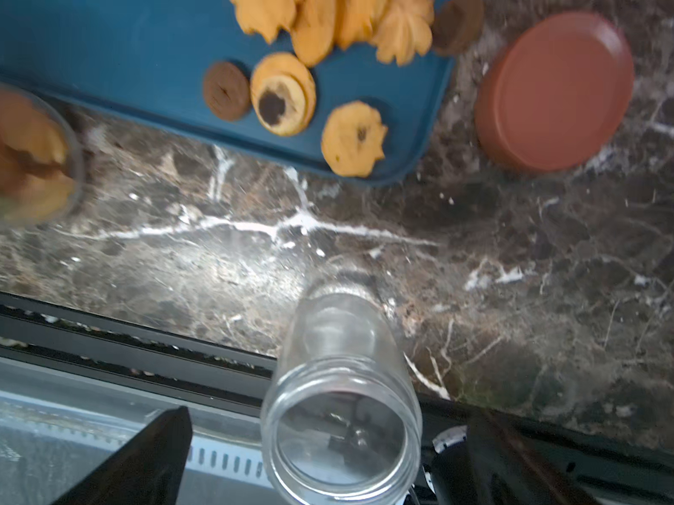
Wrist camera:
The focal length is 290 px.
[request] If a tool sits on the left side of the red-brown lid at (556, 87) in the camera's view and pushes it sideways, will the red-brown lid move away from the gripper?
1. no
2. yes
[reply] 2
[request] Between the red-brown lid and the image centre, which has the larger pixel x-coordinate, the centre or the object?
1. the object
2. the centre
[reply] 1
